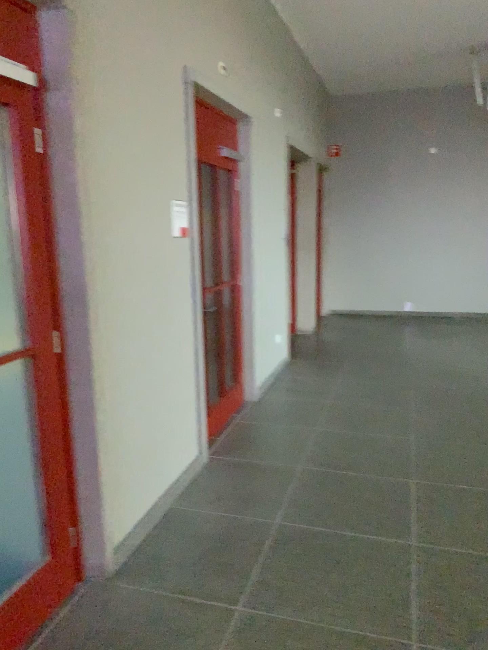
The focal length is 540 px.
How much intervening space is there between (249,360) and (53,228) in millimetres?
2833

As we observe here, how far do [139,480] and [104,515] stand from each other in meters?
0.34

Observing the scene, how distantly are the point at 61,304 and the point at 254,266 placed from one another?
268cm

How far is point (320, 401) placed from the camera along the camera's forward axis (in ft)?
15.6

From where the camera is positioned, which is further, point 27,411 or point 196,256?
point 196,256

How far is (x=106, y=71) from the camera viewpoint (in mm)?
2340

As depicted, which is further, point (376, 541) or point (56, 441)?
point (376, 541)

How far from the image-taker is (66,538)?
90.0 inches

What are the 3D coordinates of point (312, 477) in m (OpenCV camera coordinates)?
(0.43, 0.99, 3.35)

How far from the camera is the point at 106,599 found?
2275 millimetres

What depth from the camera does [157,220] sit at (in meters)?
2.87

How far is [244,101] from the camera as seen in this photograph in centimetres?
419

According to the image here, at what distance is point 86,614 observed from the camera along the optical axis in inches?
86.3

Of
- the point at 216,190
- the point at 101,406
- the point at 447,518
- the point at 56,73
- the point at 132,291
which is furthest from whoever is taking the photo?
the point at 216,190

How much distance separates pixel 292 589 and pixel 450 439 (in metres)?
2.03

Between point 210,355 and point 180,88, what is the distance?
5.90ft

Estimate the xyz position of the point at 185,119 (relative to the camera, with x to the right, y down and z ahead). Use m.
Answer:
(-0.33, -1.16, 3.14)

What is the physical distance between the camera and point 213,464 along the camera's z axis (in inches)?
140

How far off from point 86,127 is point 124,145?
34cm

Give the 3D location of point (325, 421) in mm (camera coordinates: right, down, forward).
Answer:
(656, 826, 4293)

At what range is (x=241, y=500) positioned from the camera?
308cm

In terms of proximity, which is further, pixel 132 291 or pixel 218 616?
pixel 132 291

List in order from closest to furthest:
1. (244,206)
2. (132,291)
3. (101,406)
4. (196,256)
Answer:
(101,406)
(132,291)
(196,256)
(244,206)
